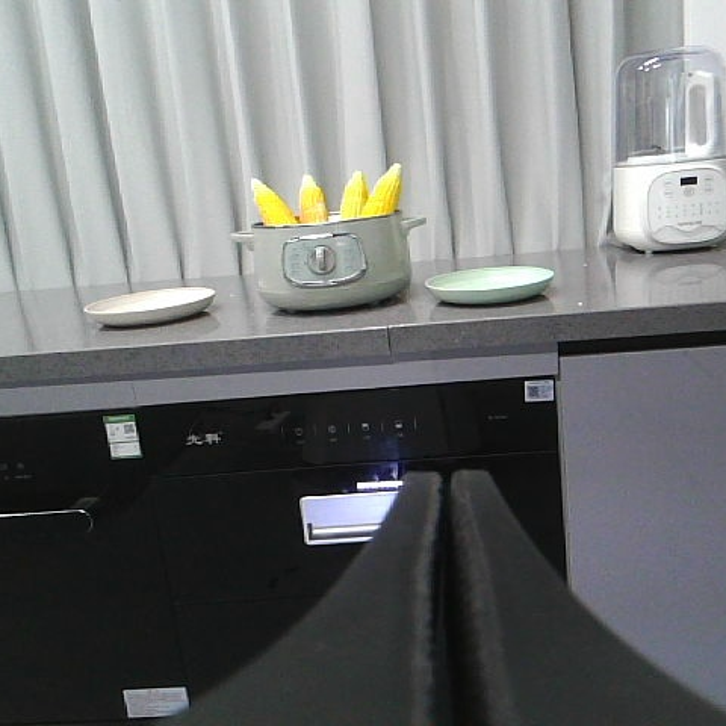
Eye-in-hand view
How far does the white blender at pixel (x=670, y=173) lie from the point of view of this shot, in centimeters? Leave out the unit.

138.8

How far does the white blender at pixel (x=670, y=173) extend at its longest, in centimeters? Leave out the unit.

36.8

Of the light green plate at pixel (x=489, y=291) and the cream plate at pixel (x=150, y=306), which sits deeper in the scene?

cream plate

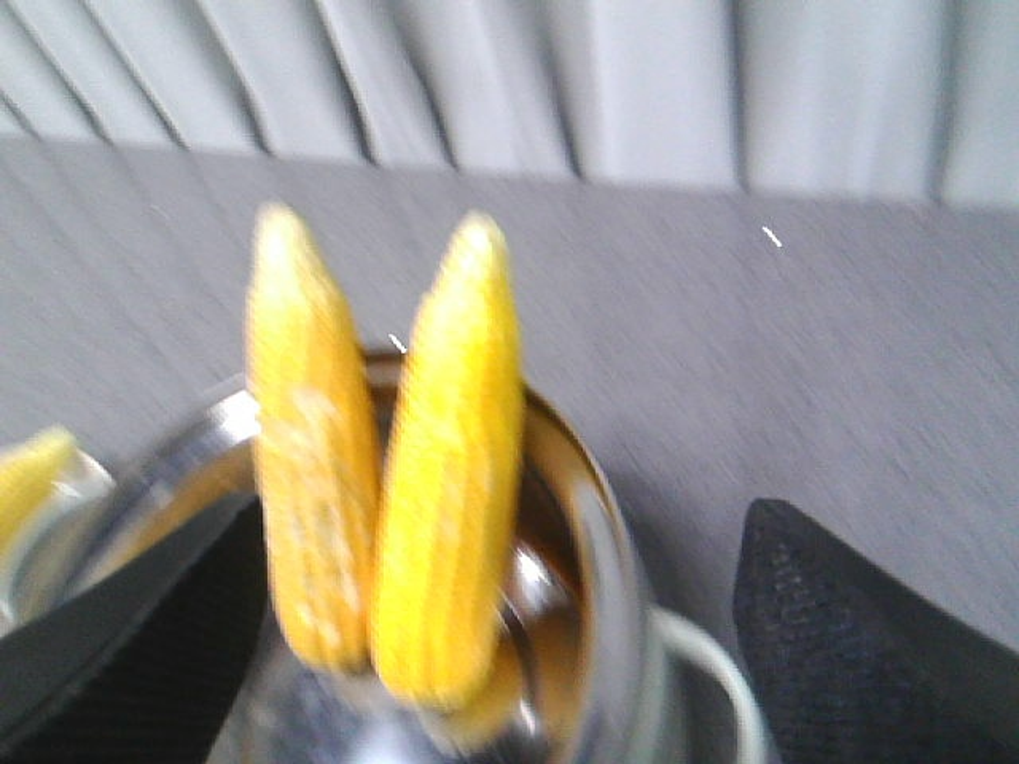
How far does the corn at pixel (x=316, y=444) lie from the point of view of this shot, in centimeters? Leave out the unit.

31.2

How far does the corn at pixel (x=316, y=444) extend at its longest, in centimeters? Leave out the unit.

18.3

